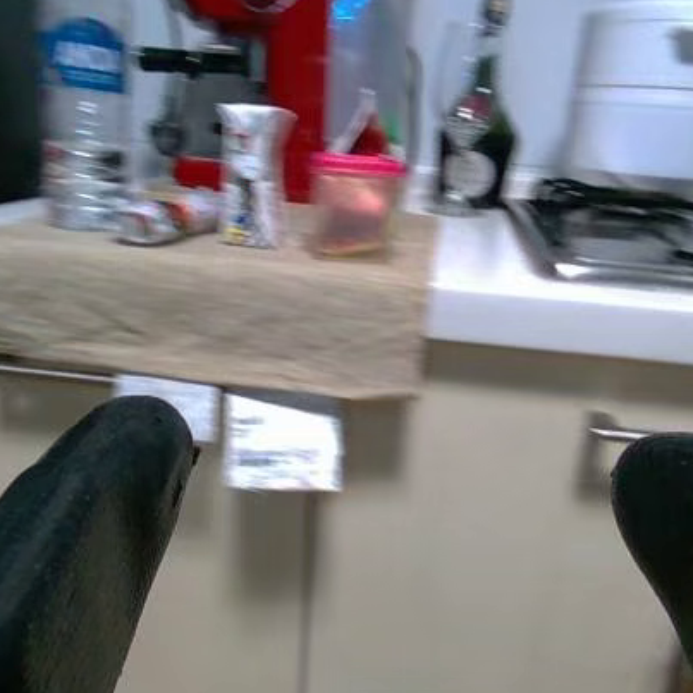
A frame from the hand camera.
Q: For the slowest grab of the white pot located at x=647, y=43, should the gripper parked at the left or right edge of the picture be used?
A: Left.
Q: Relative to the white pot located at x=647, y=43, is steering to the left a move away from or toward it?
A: Away from.
